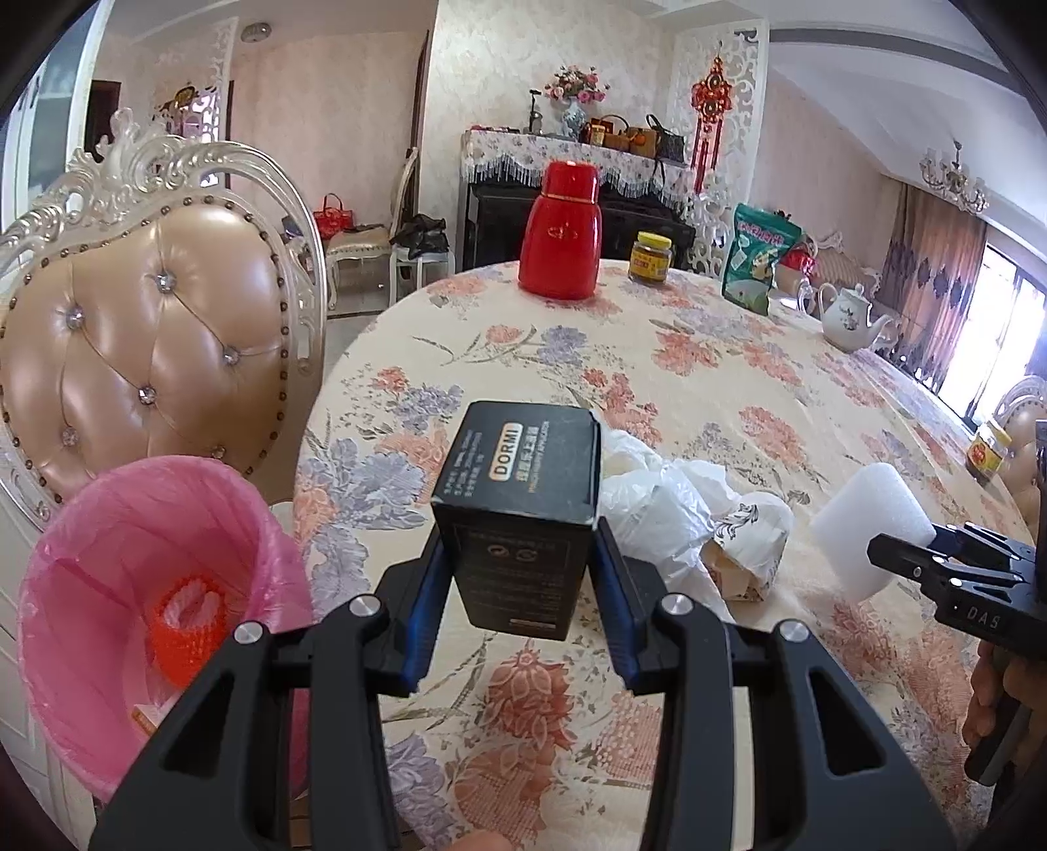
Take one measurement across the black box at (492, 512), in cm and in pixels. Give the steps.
Physical size ≈ 3.7 cm
Edge pixels: (431, 503), (593, 527)
Apparent size = sqrt((593 - 431)^2 + (527 - 503)^2) = 164 px
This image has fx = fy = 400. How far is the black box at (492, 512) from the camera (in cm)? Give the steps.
Distance = focal length * physical size / apparent size = 400 * 3.7 / 164 = 9.0 cm
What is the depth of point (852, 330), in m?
0.684
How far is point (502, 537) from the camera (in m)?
0.095
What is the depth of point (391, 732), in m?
0.145
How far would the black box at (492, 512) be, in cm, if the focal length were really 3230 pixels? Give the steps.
Distance = focal length * physical size / apparent size = 3230 * 3.7 / 164 = 72.9 cm
